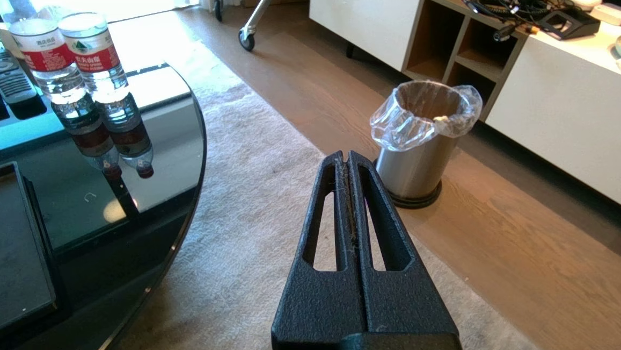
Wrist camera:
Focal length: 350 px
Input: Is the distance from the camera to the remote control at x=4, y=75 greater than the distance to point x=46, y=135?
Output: Yes.
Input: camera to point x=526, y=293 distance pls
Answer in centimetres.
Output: 87.5 centimetres.
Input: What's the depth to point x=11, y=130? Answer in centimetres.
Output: 51.8 centimetres.
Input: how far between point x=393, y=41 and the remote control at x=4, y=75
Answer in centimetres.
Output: 118.1 centimetres.
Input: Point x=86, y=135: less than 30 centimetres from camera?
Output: No.
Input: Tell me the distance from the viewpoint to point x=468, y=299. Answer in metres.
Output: 0.857 metres.
